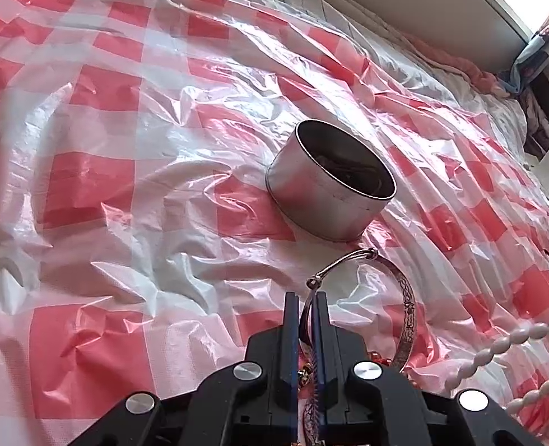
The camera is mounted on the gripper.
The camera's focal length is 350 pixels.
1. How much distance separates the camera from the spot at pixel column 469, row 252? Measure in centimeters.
Somewhere near 31 centimeters.
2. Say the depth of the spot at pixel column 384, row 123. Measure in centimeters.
About 51 centimeters.
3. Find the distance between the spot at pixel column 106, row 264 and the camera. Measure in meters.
It's about 0.16 meters away.
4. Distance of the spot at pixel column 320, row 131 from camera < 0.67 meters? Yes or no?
yes
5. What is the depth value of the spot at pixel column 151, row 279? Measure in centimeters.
Looks like 17 centimeters.
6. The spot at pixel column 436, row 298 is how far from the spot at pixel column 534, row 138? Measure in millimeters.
Around 1269 millimeters.
